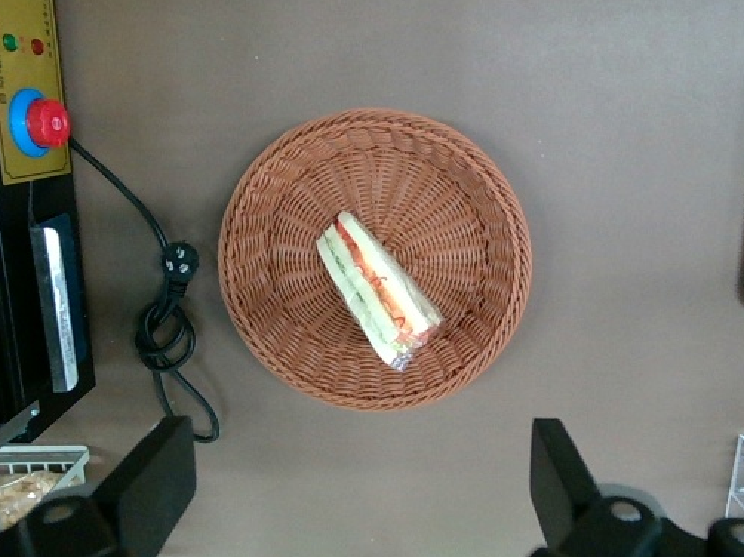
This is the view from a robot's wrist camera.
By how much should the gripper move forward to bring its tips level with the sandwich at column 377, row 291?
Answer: The sandwich at column 377, row 291: 33.7 cm.
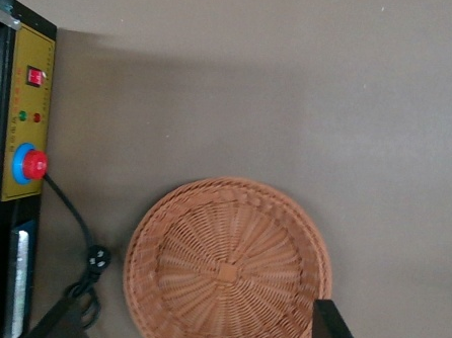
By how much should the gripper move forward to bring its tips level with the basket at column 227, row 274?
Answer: The basket: 40.5 cm.
